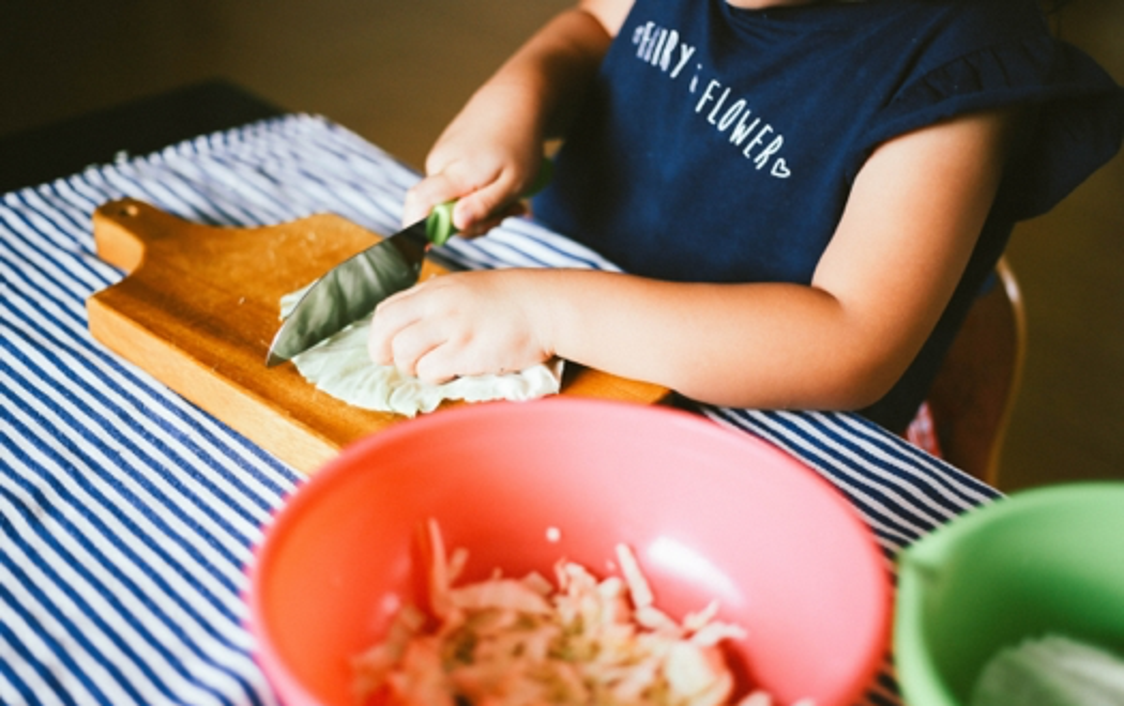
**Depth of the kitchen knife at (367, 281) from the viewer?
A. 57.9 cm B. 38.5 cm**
A

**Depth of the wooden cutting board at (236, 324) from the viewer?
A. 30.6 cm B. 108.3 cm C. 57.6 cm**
C

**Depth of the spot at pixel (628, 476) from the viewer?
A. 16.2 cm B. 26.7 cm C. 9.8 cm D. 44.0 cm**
D

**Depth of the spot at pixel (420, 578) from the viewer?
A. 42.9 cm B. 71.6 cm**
A

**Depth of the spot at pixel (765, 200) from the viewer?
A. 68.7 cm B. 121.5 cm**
A

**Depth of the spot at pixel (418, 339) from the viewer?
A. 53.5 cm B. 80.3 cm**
A

